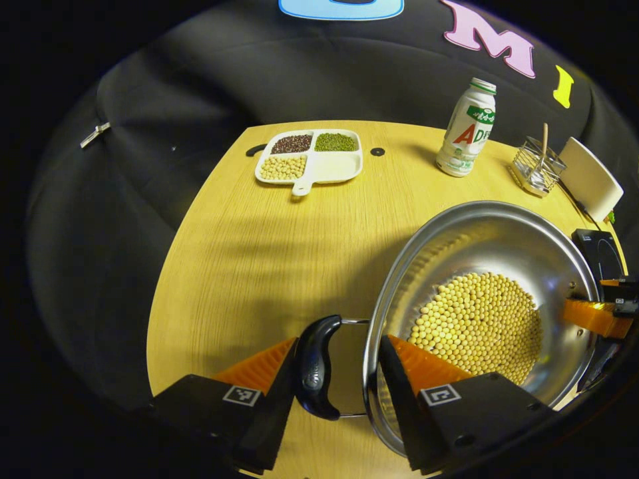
Of the two, pixel (450, 373) and pixel (331, 174), which one is farther back?
Answer: pixel (331, 174)
Of the two, the steel soybean pot at (478, 232) and pixel (367, 233), which one is farther back?
Answer: pixel (367, 233)
Of the two, pixel (496, 263) and pixel (319, 168), which one is farther back?
Answer: pixel (319, 168)
Of the two, pixel (346, 100) and pixel (456, 136), which one is farther back?
Answer: pixel (346, 100)
How much distance lies between pixel (456, 136) and the steel soybean pot at (478, 232), point to point?
Answer: Around 7.4in, point to point.
